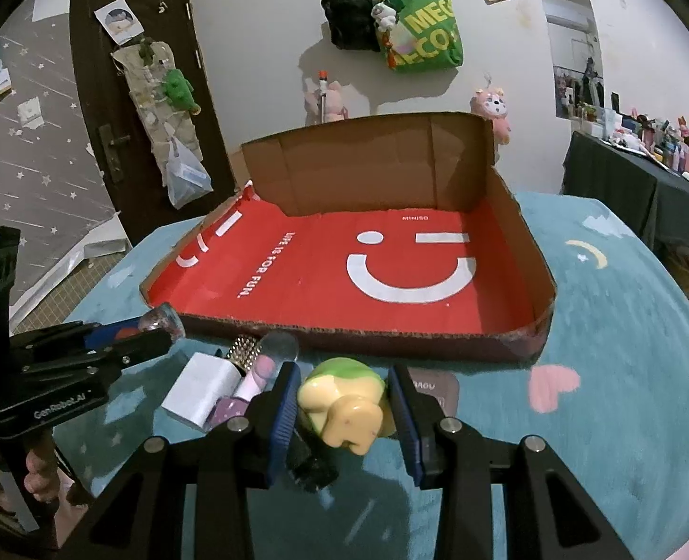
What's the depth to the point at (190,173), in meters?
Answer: roughly 1.088 m
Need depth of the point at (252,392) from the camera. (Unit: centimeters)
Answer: roughly 19.0 cm
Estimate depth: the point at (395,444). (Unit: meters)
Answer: roughly 0.155 m
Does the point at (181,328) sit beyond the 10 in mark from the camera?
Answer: no
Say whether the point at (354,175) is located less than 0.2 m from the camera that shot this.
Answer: no
